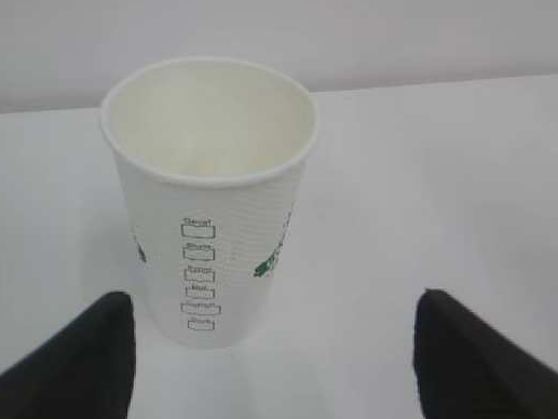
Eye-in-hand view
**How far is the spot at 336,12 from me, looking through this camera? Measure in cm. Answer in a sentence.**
I'd say 43.4 centimeters.

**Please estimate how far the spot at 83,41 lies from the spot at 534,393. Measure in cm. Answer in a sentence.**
It comes to 39.3 centimeters.

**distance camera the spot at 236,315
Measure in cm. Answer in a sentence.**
The depth is 24.1 centimeters.

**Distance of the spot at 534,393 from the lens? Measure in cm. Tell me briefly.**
Close to 7.7 centimeters.

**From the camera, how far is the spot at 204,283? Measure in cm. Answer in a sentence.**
Its depth is about 21.4 centimeters.

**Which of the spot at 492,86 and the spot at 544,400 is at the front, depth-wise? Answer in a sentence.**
It looks like the spot at 544,400 is nearer.

